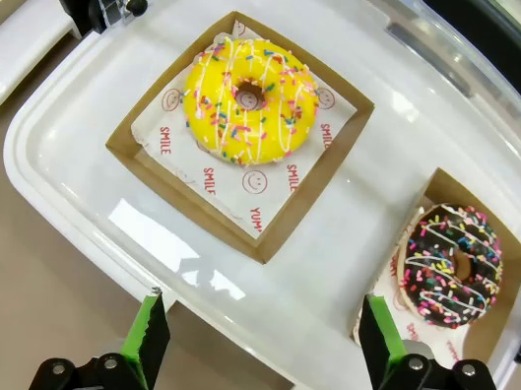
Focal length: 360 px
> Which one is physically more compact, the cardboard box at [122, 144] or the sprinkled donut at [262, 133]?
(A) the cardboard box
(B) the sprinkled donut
B
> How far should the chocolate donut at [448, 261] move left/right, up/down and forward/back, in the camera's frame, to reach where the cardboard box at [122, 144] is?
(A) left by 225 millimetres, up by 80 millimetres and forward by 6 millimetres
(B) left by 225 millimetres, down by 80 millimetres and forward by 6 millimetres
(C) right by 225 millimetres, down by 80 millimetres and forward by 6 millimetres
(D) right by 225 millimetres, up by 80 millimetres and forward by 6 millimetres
A
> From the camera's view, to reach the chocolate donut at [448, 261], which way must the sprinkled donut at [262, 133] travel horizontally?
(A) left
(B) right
B
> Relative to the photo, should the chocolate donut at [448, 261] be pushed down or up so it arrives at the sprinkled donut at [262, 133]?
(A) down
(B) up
B
